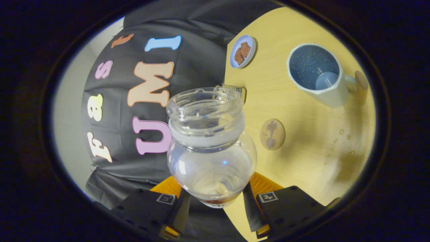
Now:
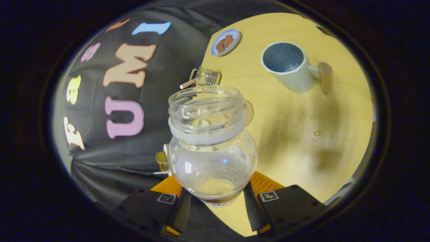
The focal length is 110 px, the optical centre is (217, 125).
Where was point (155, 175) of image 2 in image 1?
hidden
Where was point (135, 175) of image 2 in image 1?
hidden
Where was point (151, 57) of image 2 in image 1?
[172, 75]
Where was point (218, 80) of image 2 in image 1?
[243, 96]
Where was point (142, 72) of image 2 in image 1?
[166, 91]
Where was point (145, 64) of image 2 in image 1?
[167, 83]
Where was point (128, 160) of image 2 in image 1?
[157, 175]
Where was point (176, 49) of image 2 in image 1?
[196, 65]
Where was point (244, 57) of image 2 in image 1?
[266, 68]
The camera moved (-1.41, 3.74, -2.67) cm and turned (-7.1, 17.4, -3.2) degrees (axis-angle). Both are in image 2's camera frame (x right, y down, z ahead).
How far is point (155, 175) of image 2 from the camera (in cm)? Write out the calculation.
Match in image 1: hidden, so can't triangulate
Depth by eye ≈ 62.2 cm
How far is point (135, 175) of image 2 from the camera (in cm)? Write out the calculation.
Match in image 1: hidden, so can't triangulate
Depth by eye ≈ 54.8 cm
